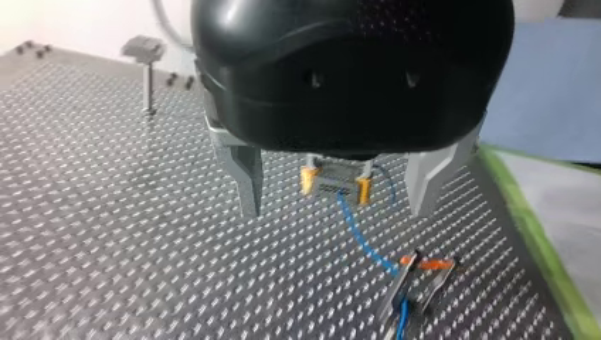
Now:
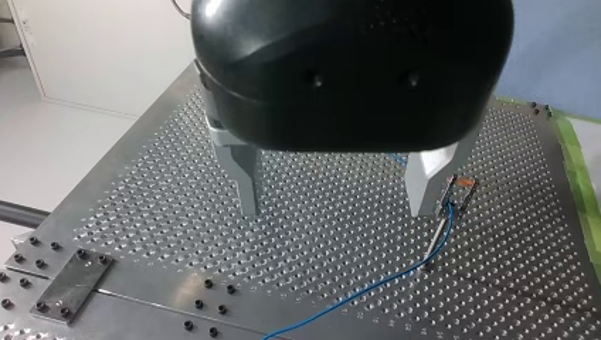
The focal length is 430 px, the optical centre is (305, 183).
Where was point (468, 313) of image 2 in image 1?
out of view
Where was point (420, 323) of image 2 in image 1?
out of view
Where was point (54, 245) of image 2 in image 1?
out of view
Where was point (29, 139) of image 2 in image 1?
out of view
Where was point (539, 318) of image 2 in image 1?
out of view
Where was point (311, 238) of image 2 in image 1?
out of view
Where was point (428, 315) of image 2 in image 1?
out of view
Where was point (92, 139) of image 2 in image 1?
out of view
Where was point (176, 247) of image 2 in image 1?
out of view
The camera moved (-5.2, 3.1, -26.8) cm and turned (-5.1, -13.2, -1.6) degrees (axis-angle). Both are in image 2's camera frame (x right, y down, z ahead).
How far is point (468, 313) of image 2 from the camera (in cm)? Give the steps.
Same point in image 1: out of view, so can't triangulate
Depth by eye ≈ 56.1 cm
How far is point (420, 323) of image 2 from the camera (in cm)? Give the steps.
Same point in image 1: out of view, so can't triangulate
Depth by eye ≈ 54.3 cm
